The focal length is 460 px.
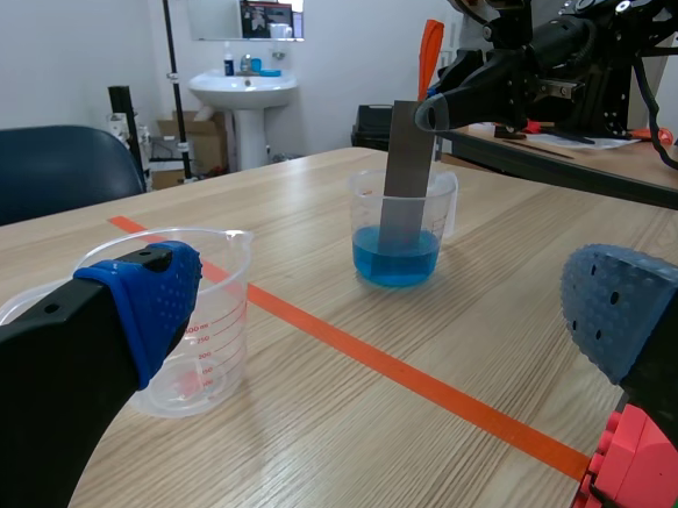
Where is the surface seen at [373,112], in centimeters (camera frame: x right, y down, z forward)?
(13.7, -55.7, 181.4)

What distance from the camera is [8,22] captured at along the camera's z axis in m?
1.853

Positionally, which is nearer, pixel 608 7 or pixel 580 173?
pixel 608 7

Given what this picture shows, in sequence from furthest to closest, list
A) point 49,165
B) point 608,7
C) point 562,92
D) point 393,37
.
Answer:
point 393,37 > point 49,165 > point 608,7 > point 562,92

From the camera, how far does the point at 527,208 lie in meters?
0.622

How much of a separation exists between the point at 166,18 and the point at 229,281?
7.079 ft

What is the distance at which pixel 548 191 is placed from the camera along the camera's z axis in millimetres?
704

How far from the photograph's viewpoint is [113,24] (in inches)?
84.39

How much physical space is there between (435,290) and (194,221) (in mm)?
298

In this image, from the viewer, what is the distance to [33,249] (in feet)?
1.506

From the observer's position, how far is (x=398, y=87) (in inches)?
100.60

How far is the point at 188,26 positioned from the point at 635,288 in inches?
108.30

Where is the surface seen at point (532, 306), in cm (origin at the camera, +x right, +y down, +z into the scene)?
(16.2, 4.4, 38.2)

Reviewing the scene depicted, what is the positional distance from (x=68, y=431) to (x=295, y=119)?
276.9 centimetres

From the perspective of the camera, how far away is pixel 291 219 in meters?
0.559

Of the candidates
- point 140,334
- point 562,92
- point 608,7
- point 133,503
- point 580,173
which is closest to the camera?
point 140,334

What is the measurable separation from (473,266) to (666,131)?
0.918 meters

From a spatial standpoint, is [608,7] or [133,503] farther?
[608,7]

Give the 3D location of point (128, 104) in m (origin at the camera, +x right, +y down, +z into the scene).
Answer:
(-0.844, -0.602, 1.839)

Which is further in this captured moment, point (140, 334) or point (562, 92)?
point (562, 92)

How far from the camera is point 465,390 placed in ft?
0.937

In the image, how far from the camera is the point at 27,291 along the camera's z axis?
1.251ft

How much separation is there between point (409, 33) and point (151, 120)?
1.428 metres
